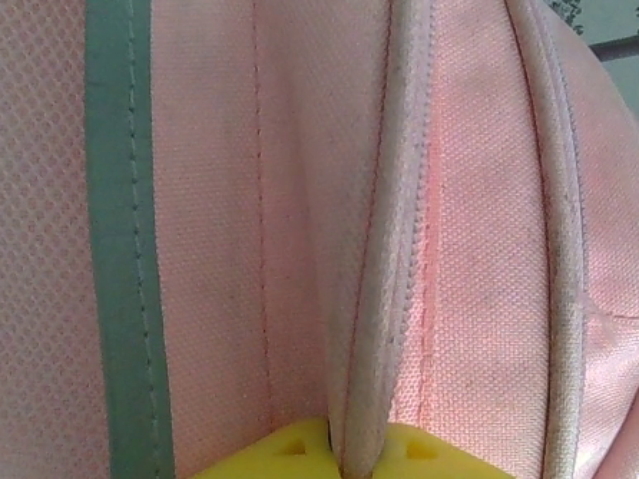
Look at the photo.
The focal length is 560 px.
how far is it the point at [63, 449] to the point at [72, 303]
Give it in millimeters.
approx 25 mm
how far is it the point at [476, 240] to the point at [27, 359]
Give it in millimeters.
approx 81 mm
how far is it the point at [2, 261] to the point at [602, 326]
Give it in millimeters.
approx 114 mm
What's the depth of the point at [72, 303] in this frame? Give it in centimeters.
Close to 9.6 cm.
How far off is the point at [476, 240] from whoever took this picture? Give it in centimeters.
It's 10.3 cm away.
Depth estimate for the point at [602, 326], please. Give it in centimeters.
About 11.2 cm.
